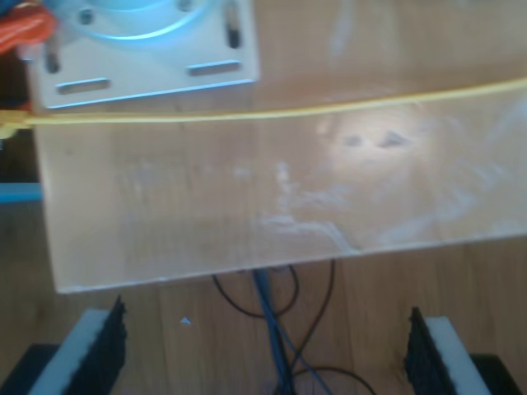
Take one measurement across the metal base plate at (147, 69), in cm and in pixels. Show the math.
Real size ≈ 13.2 cm
Edges: (21, 57), (256, 41)
Apparent size = √((256 - 21)² + (57 - 41)²) = 236 px
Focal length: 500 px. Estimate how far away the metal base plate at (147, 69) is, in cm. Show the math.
Depth = focal length × real size / apparent size = 500 × 13.2 / 236 = 28.0 cm
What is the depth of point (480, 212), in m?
0.300
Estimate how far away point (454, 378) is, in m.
0.097
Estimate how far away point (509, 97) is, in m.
0.293
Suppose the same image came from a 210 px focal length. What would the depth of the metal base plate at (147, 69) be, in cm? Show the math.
Depth = focal length × real size / apparent size = 210 × 13.2 / 236 = 11.7 cm
